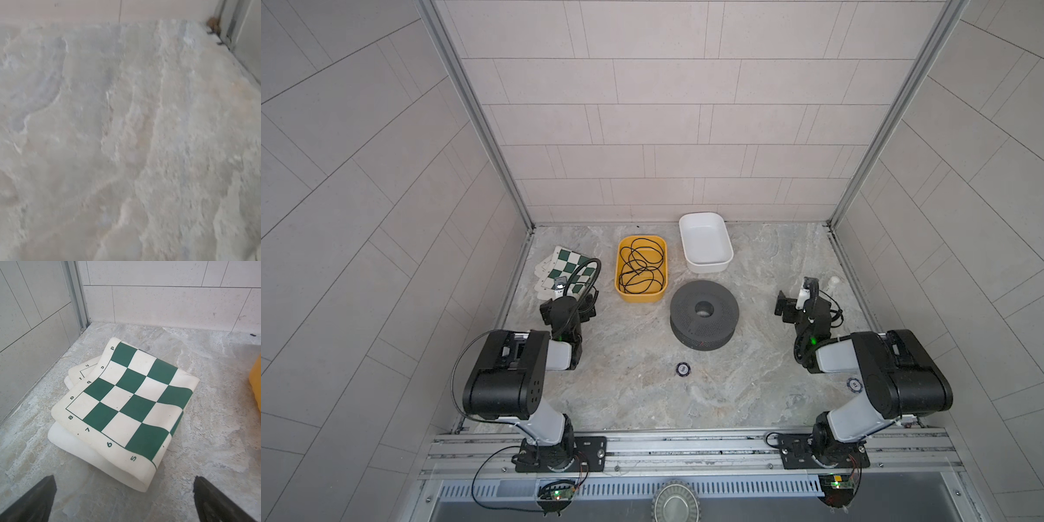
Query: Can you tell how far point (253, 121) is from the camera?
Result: Approximately 31.2 cm.
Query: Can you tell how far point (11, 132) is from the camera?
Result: Approximately 25.4 cm.
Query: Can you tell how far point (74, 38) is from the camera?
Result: Approximately 38.5 cm.
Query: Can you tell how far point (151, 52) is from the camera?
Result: Approximately 38.2 cm.
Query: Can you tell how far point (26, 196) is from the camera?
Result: Approximately 21.1 cm.
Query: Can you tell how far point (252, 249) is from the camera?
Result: Approximately 20.9 cm.
